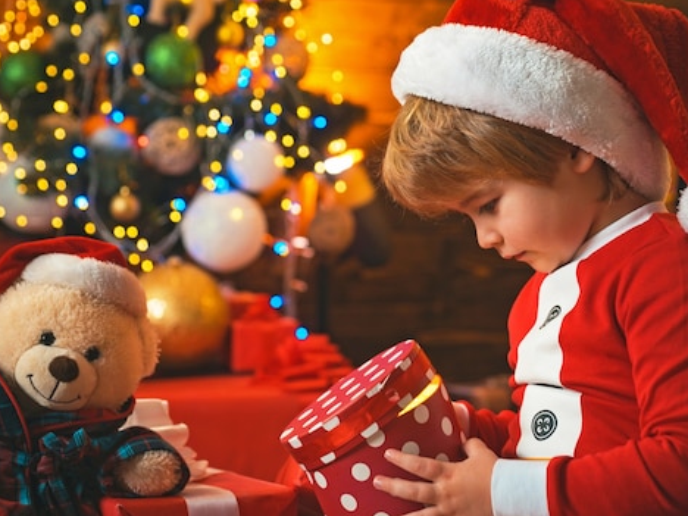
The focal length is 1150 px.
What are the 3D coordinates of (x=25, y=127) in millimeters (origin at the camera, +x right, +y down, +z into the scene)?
(-699, -287, 2523)

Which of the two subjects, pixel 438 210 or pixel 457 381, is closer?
pixel 438 210

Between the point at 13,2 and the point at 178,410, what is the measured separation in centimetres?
131

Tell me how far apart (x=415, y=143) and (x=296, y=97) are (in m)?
1.53

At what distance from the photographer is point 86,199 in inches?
99.7

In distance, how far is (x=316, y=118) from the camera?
2.73 m

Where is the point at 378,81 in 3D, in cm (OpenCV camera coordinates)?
(11, -54, 352)

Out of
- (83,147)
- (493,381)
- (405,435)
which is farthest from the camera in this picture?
(493,381)

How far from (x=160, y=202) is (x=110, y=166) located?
0.66 ft

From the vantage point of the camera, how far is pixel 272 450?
2.29 m

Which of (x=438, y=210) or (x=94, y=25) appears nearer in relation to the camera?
(x=438, y=210)

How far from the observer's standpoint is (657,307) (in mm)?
1097

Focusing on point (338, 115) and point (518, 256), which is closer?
point (518, 256)

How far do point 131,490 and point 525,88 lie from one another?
2.43 ft

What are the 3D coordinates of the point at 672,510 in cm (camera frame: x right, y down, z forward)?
(30, 23, 108)

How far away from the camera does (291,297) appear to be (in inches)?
117

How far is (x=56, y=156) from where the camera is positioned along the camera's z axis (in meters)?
2.49

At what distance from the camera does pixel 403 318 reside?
3.63m

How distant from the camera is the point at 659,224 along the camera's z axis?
3.85 feet

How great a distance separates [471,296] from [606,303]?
255 centimetres

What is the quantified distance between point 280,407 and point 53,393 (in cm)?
86

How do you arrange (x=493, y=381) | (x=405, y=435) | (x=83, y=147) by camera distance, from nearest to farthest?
1. (x=405, y=435)
2. (x=83, y=147)
3. (x=493, y=381)

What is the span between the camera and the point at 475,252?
368 cm
